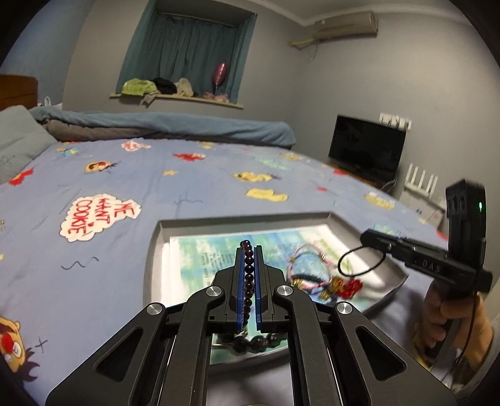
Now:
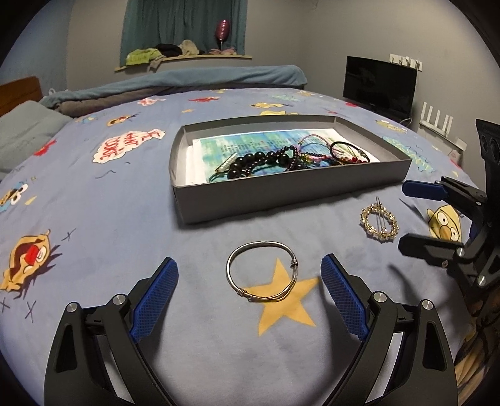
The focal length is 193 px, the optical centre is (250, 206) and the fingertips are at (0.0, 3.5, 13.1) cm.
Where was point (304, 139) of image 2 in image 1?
[297, 252]
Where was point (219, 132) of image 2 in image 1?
[201, 231]
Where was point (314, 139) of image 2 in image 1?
[307, 248]
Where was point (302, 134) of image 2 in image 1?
[293, 238]
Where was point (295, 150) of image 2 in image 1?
[286, 270]
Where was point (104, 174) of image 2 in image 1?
[71, 265]
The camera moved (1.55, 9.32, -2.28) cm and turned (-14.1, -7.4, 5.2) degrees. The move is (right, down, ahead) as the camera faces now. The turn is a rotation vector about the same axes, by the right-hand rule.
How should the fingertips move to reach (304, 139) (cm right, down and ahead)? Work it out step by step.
In image 1: (297, 252)
Lens distortion: too large to triangulate
Estimated depth ≈ 29.3 cm
Right of the camera ≈ 8.9 cm
Down from the camera ≈ -11.0 cm
From the fingertips = (right, down, depth) - fingertips = (8.9, -11.0, 29.3) - (0.0, 3.5, 13.1) = (8.9, -14.5, 16.2) cm
Between the fingers? no
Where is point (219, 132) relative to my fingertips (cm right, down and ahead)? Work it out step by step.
In image 1: (201, 231)
Lens distortion: too large to triangulate
Estimated depth ≈ 29.0 cm
Right of the camera ≈ -4.9 cm
Down from the camera ≈ -11.9 cm
From the fingertips = (right, down, depth) - fingertips = (-4.9, -11.9, 29.0) - (0.0, 3.5, 13.1) = (-4.9, -15.4, 15.9) cm
Between the fingers? no
